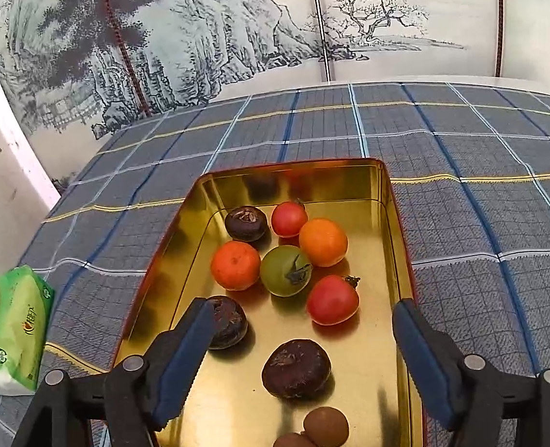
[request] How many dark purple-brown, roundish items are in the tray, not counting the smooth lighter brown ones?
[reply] There are three dark purple-brown items in the tray.
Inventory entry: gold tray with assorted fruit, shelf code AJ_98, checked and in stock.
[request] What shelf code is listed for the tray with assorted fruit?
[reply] AJ_98
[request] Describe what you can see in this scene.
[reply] A shiny gold tray with a red rim sits on a grey-blue checked cloth, holding red, orange, green and dark round items that look like fruit, along with smooth brown ones. Two dark gripper fingers reach in from the bottom corners, and a green package lies at the left edge. Behind the table is a backdrop with a painted landscape of rocks and trees.
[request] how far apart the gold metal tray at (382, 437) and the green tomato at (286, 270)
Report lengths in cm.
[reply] 12.7
